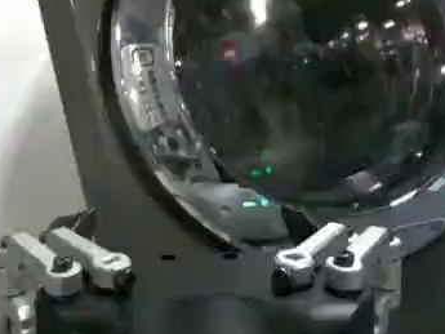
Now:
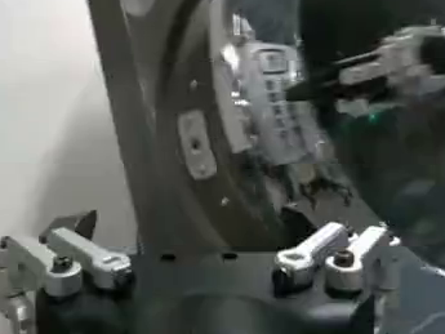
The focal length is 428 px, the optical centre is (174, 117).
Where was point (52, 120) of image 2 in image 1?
[14, 90]
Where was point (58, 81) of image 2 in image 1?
[20, 51]
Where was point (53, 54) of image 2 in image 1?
[14, 23]
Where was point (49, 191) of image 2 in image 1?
[13, 161]
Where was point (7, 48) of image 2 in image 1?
out of view
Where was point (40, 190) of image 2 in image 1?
[4, 160]
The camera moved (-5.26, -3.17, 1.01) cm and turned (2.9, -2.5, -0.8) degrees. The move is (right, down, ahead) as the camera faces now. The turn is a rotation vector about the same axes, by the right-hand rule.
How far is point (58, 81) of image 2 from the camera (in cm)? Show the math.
In image 1: (20, 51)
Lens distortion: small
Without the rotation = (20, 51) rotated by (-2.9, 2.5, 0.8) degrees = (42, 72)
Parallax in x = 42 - 58 = -16 px
Pixels from centre = 42 - 174 = -132 px
Depth = (focal length × move right - pixels from centre × move ahead) / parallax = (428 × (-5.26) - (-132) × 1.01) / (-16) = (-2251.28 - (-133.32)) / (-16) = -2117.96 / (-16) = 132.4 cm
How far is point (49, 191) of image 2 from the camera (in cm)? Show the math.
In image 1: (13, 161)
Lens distortion: small
Without the rotation = (13, 161) rotated by (-2.9, 2.5, 0.8) degrees = (32, 180)
Parallax in x = 32 - 49 = -17 px
Pixels from centre = 32 - 174 = -142 px
Depth = (focal length × move right - pixels from centre × move ahead) / parallax = (428 × (-5.26) - (-142) × 1.01) / (-17) = (-2251.28 - (-143.42)) / (-17) = -2107.86 / (-17) = 124.0 cm
